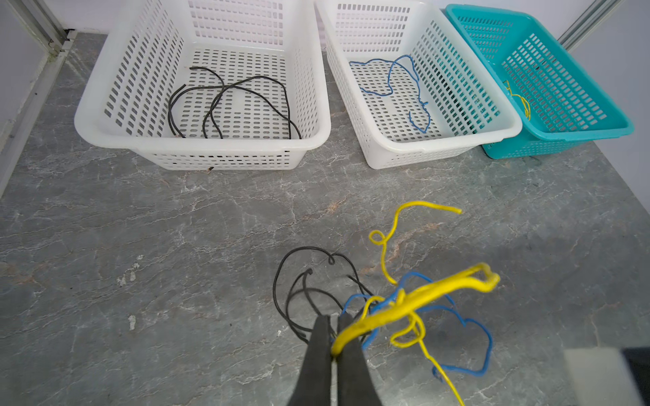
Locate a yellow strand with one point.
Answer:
(422, 295)

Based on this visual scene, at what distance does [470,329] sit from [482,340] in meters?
0.020

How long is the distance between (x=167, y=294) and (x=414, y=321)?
30.6cm

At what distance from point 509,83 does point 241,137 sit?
2.214 ft

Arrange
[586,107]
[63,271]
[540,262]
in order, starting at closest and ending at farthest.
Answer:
[63,271], [540,262], [586,107]

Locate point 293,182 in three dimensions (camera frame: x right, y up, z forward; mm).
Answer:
(-56, 26, 362)

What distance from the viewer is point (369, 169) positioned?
0.399 meters

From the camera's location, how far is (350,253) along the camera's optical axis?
330 millimetres

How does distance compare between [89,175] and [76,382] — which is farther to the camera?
[89,175]

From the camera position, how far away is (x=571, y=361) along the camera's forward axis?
322 millimetres

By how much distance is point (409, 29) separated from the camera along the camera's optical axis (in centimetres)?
50.5

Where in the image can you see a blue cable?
[417,80]

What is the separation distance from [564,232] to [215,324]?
1.935 ft

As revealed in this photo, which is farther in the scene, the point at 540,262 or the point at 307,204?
the point at 540,262

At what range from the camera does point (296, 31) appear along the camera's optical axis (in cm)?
43.2

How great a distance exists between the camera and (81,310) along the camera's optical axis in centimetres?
25.0

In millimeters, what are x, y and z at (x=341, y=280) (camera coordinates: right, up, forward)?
(17, -103, 312)

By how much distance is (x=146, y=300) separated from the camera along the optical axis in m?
0.263

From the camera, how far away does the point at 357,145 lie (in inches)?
16.34
